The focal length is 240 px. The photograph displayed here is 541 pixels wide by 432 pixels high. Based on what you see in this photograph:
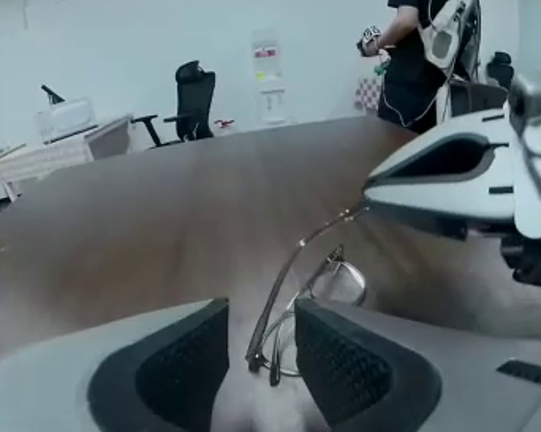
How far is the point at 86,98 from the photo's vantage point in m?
1.325

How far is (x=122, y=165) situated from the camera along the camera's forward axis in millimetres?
605

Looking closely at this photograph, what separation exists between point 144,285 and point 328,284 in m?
0.202

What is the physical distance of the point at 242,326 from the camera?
210 mm

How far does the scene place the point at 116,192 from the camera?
1.519ft

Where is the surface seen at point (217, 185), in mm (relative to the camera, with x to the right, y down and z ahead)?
(-100, -56, 439)

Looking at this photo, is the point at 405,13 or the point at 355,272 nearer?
the point at 355,272

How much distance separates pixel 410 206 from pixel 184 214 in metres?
0.323

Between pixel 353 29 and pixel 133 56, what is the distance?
2.280m

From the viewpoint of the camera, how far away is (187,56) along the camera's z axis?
189.9cm

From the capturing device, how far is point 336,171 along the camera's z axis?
0.439 metres

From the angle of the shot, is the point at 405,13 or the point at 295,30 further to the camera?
the point at 295,30

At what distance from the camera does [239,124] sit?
7.610 ft

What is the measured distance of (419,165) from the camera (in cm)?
15.0

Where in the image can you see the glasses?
[347, 284]

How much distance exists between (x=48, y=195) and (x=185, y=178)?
40.8 centimetres

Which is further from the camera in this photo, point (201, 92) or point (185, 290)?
point (201, 92)

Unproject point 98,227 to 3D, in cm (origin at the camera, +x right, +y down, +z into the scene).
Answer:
(-29.1, 2.6, 35.6)
